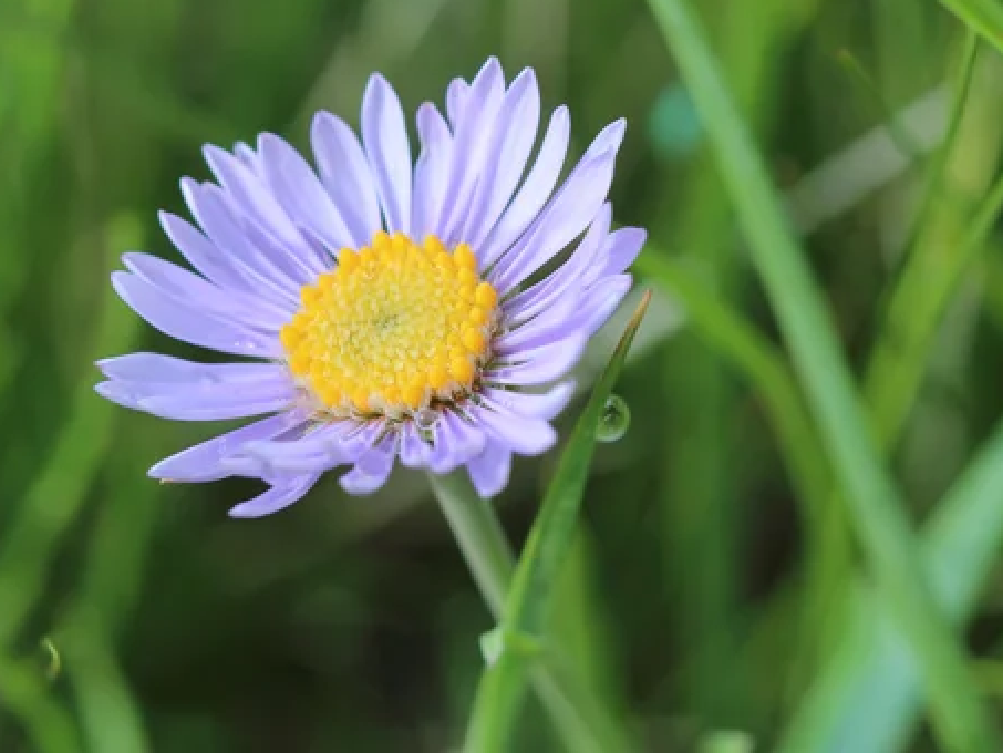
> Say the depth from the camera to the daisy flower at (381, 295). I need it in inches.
Maybe 5.9 in.
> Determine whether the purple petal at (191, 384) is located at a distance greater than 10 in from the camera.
Nope
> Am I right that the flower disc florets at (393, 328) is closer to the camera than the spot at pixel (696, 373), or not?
Yep
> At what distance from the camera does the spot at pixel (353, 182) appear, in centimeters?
About 15.6 cm.
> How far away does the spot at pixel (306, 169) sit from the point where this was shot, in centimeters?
15.5 cm, roughly.
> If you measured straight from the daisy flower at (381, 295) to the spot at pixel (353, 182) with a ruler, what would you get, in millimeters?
Approximately 11 mm.
